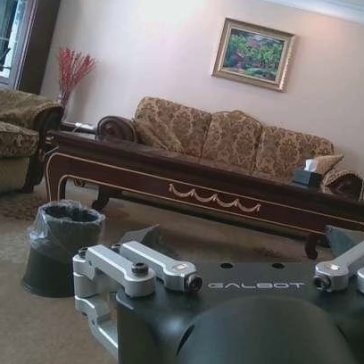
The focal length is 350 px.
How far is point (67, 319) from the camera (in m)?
1.061
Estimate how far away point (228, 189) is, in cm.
171.4
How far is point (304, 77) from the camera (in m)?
3.859
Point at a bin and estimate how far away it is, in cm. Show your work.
Position in the image: (60, 246)
Opposite edges: (39, 295), (78, 202)
Size in the image = sqrt((78 - 39)^2 + (295 - 202)^2) = 101 px
Actual size: about 35.3 cm
Depth = focal length * actual size / size in the image = 350 * 35.3 / 101 = 122.3 cm
